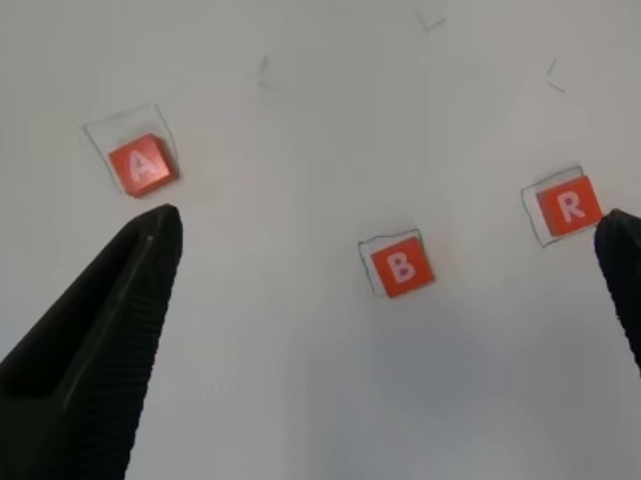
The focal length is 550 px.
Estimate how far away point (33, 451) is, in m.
0.069
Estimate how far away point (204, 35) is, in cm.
35.3
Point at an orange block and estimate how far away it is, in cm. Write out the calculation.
Location: (404, 267)
Endpoints: (379, 277), (426, 257)
Size in pixels = sqrt((426 - 379)^2 + (277 - 257)^2) = 51 px
Real size ≈ 3.1 cm
Depth = focal length * real size / size in pixels = 550 * 3.1 / 51 = 33.4 cm
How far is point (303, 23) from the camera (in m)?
0.354
